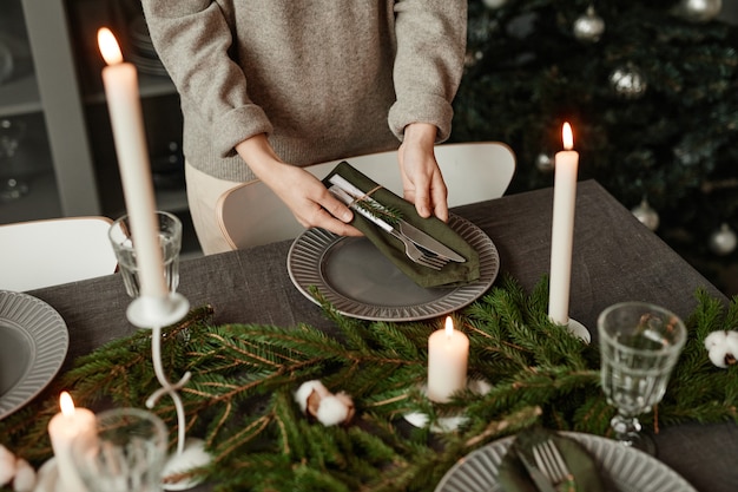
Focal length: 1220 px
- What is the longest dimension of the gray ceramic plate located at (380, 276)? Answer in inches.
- about 9.6 inches
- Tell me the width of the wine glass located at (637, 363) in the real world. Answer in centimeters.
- about 7.0 centimeters
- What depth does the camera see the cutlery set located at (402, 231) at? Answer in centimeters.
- about 147.7 centimeters
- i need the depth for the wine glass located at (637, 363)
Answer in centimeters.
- about 114.9 centimeters
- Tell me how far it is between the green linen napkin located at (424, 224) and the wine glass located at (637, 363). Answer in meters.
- about 0.414 meters
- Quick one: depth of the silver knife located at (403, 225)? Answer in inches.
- about 58.4 inches
